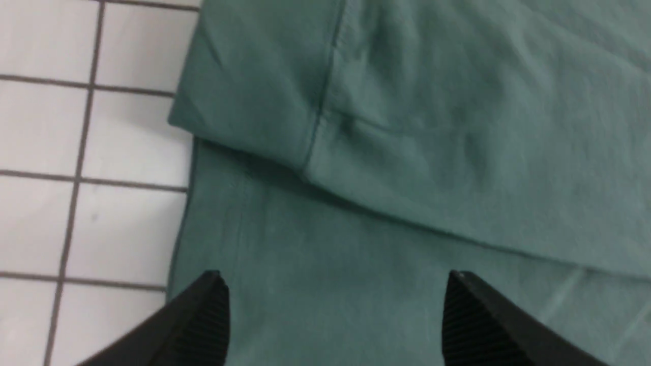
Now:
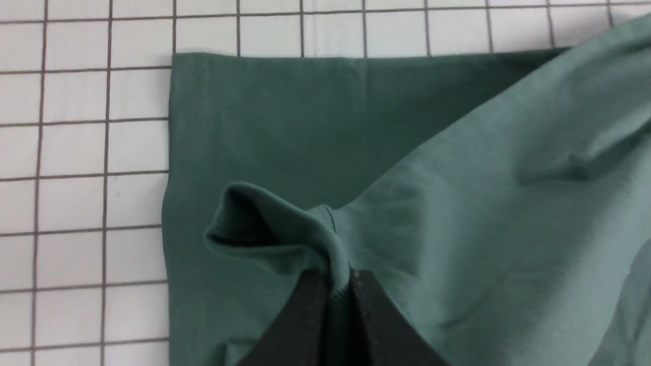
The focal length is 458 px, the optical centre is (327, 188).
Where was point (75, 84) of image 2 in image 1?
[53, 21]
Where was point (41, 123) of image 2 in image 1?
out of view
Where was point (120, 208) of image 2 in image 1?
[96, 244]
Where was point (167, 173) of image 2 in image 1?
[185, 192]
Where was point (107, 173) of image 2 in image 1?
[80, 178]
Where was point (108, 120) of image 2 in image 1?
[99, 89]
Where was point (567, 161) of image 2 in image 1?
out of view
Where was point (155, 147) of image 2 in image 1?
[173, 148]
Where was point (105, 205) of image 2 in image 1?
[71, 234]
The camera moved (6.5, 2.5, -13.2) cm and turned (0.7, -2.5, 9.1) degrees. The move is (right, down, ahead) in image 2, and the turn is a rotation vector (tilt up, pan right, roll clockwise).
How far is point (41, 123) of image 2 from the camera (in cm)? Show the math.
In image 1: out of view, so can't triangulate
Estimated depth ≈ 33.2 cm
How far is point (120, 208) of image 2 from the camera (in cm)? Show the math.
In image 1: (96, 244)
Lens distortion: small
Corrected for the turn = (96, 244) rotated by (-0.7, 2.5, -9.1) degrees = (132, 282)
Shift in y = 282 − 208 = 74 px
Pixels from centre = 282 − 188 = 94 px
Depth = (focal length × move down − pixels from centre × move ahead) / shift = (458 × 2.5 − 94 × (-13.2)) / 74 = (1145 − (-1240.8)) / 74 = 2385.8 / 74 = 32.2 cm
